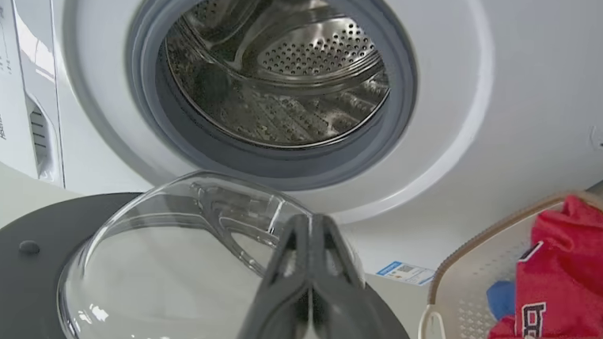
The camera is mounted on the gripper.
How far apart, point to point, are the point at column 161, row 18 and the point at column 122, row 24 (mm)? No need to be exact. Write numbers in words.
forty-six millimetres
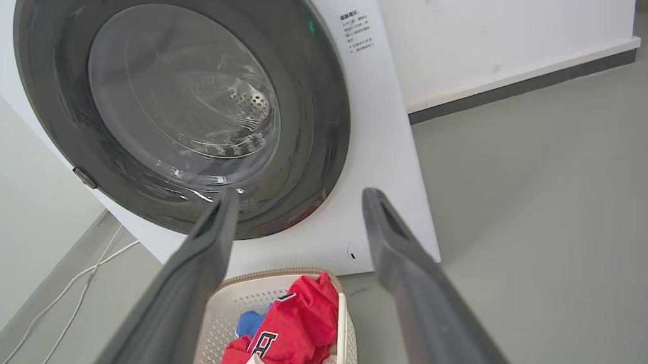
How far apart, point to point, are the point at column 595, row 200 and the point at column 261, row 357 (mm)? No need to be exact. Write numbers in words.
seven hundred eleven millimetres
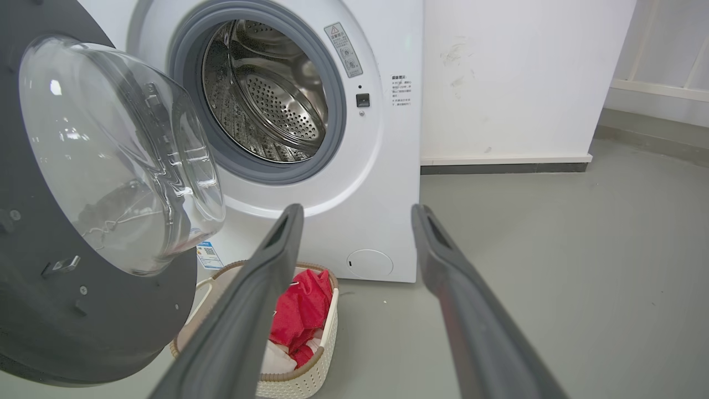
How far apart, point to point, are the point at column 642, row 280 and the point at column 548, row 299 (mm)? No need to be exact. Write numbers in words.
two hundred fifty-six millimetres
